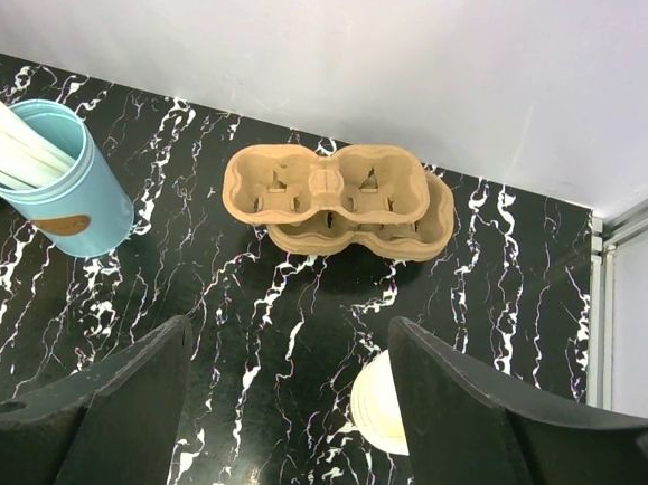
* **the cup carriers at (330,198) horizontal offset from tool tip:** right by 40 millimetres
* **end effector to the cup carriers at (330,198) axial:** 266 millimetres
